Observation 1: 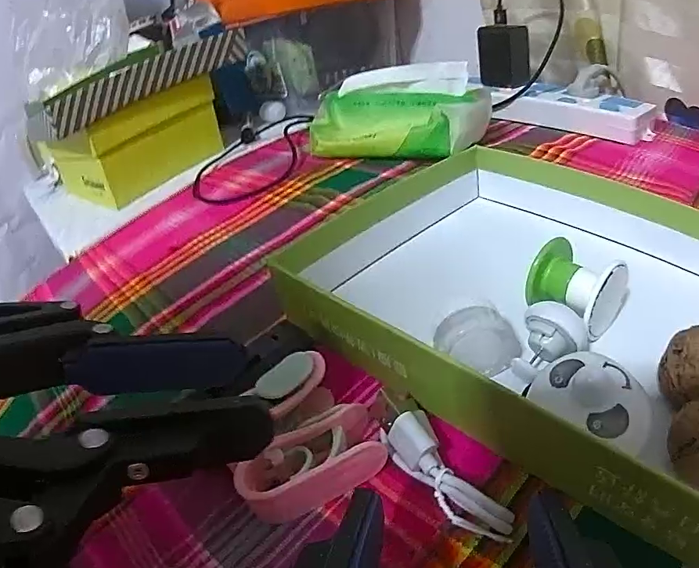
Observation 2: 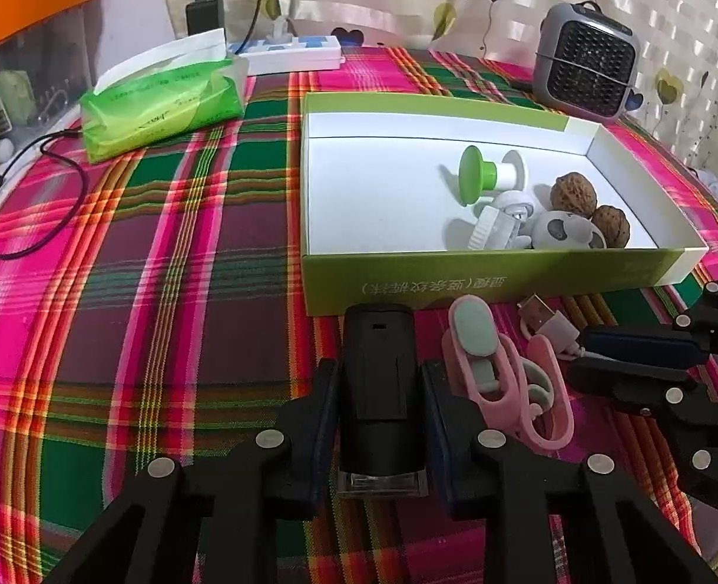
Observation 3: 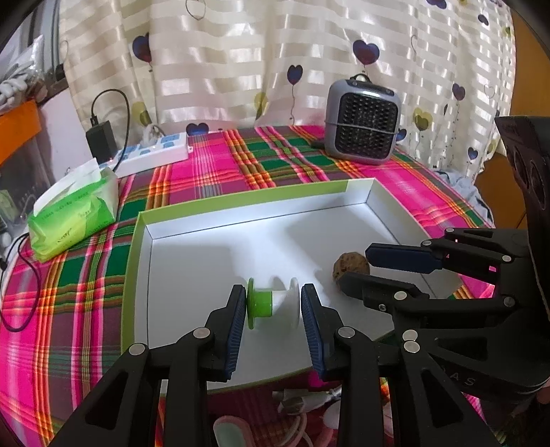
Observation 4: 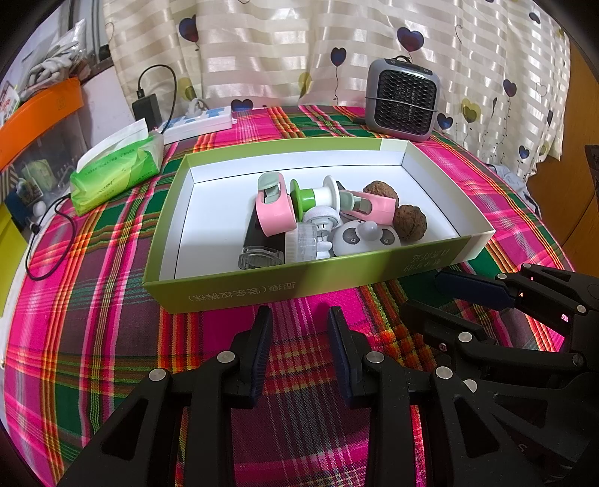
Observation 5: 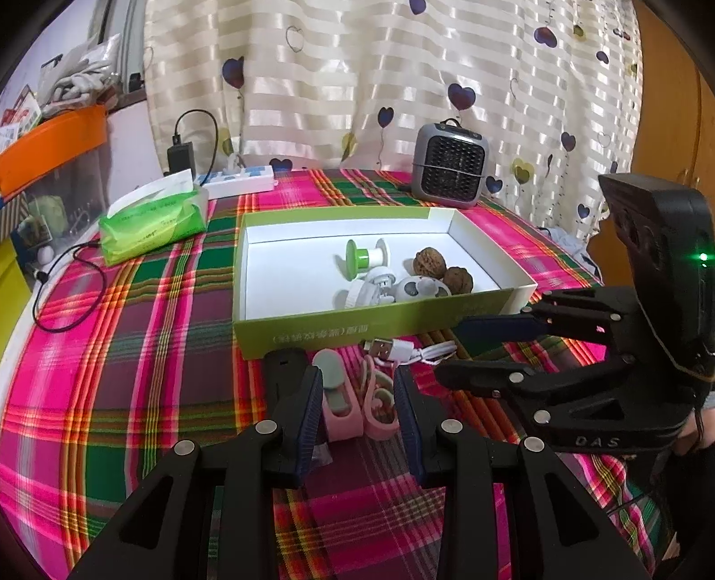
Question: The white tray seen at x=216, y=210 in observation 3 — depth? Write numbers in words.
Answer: seven inches

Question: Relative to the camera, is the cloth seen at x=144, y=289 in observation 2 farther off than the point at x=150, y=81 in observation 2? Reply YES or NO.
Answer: NO

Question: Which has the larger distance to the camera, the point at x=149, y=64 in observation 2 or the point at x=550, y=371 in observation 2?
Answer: the point at x=149, y=64 in observation 2

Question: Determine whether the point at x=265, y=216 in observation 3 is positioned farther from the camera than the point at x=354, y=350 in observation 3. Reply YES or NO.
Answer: YES

